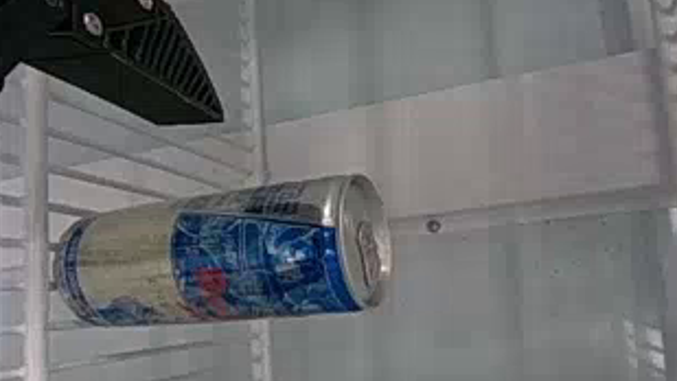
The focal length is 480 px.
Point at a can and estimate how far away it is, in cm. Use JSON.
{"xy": [277, 250], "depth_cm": 16.4}
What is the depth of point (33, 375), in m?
0.18
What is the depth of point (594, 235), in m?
0.30
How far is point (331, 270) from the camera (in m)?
0.16
